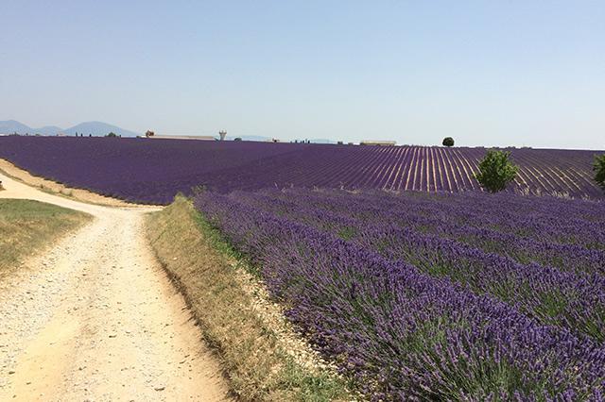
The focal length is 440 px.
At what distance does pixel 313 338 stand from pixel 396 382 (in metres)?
1.23

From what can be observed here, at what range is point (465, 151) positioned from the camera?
1777 inches

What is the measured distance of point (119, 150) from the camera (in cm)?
4588

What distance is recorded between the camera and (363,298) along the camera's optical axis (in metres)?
3.77

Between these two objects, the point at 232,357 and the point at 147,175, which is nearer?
the point at 232,357

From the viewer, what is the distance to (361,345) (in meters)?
3.24

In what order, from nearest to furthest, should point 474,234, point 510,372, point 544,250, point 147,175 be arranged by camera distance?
point 510,372
point 544,250
point 474,234
point 147,175

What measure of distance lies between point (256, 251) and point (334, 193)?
31.8ft

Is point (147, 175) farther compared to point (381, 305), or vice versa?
point (147, 175)

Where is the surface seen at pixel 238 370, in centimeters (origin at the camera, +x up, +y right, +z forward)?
(-155, -58, 398)

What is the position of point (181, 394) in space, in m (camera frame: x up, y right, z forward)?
(-1.80, -1.12, 4.05)

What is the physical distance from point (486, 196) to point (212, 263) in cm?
1041

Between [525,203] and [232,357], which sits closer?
[232,357]

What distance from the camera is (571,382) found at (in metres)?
2.22

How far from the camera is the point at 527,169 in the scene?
32.1 meters

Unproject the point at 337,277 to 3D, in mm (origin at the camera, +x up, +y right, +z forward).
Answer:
(-774, 347, 4387)

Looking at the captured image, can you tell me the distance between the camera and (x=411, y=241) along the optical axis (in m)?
5.62

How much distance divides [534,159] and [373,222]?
34.6 m

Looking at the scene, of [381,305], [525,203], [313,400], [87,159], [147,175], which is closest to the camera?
[313,400]

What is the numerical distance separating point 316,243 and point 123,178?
28387 millimetres

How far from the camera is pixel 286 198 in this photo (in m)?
14.0

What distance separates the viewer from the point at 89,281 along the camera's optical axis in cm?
819

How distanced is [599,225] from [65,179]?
1231 inches
